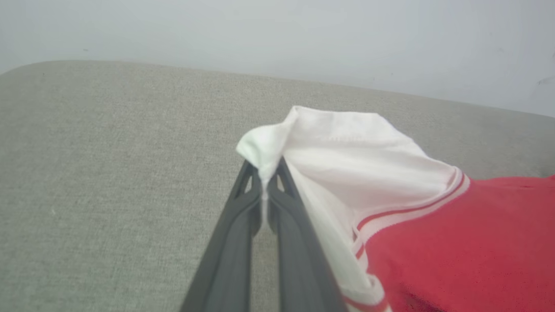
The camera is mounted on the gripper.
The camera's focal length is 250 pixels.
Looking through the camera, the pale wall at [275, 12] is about 0.47 m away.
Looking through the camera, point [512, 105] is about 0.66 m away.
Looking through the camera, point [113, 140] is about 0.24 m away.
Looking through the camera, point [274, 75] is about 0.56 m away.
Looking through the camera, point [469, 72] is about 0.59 m away.
